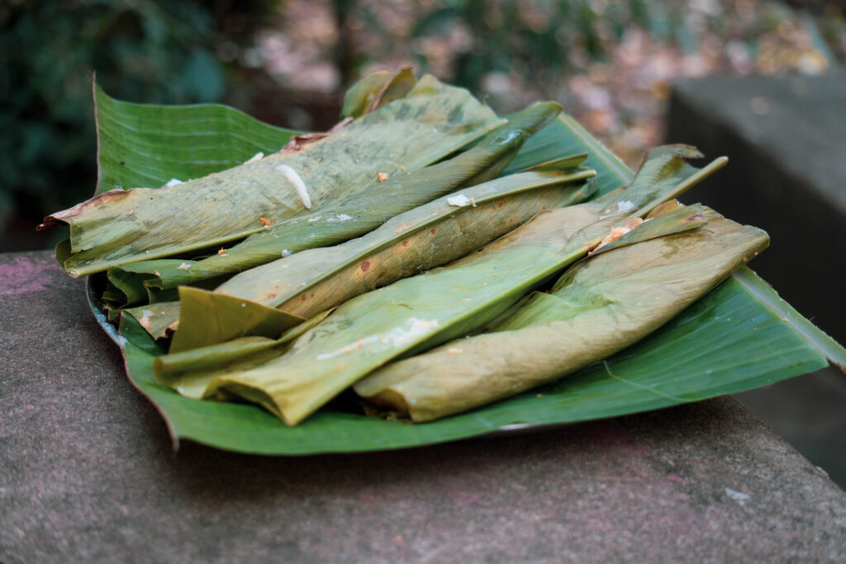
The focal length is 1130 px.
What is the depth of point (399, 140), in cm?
51.9
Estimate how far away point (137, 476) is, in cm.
37.9
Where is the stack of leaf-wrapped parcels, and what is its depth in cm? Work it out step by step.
Pixel: (400, 259)
Endpoints: (63, 266), (767, 242)
Size in the image = sqrt((767 - 63)^2 + (266 - 242)^2) = 704 px
Actual size: about 27.4 cm
Distance = focal length * actual size / size in the image = 1130 * 27.4 / 704 = 44.0 cm
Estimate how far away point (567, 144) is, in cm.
56.0
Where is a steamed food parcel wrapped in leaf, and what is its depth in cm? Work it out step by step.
Pixel: (445, 295)
Endpoints: (174, 384), (720, 160)
Size in the image = sqrt((720 - 174)^2 + (384 - 160)^2) = 590 px
Actual size: about 21.7 cm
Distance = focal length * actual size / size in the image = 1130 * 21.7 / 590 = 41.6 cm
